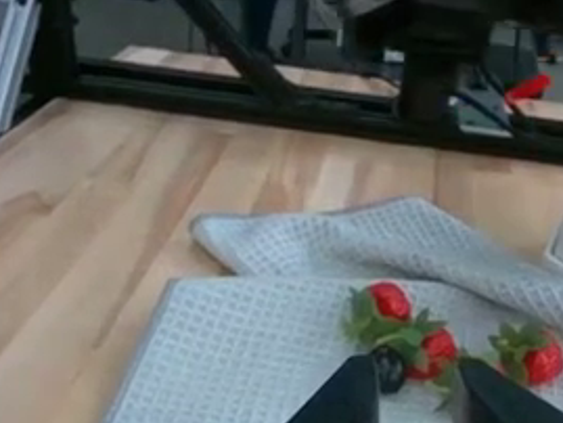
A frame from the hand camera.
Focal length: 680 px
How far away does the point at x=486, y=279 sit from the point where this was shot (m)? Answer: Close to 0.403 m.
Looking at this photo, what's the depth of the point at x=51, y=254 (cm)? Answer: I'd say 46.1 cm.
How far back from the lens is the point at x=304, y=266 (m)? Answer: Around 0.445 m.
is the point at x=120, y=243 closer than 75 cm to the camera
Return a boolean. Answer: True
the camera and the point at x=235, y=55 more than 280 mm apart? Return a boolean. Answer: True
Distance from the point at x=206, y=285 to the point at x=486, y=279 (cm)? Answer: Somewhere around 16.7 cm.
